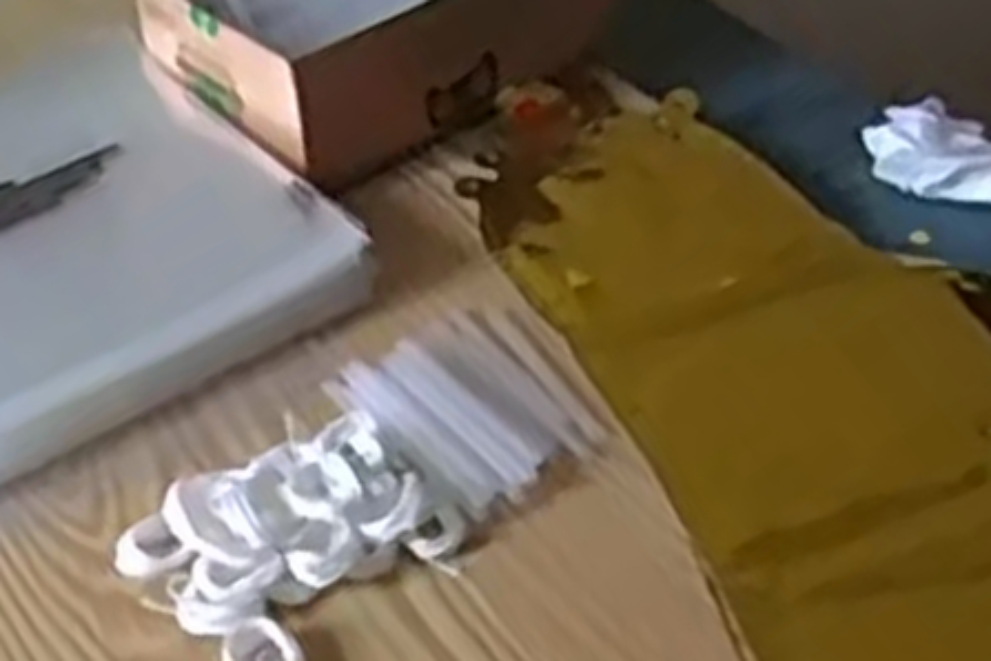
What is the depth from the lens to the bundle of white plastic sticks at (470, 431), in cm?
60.1
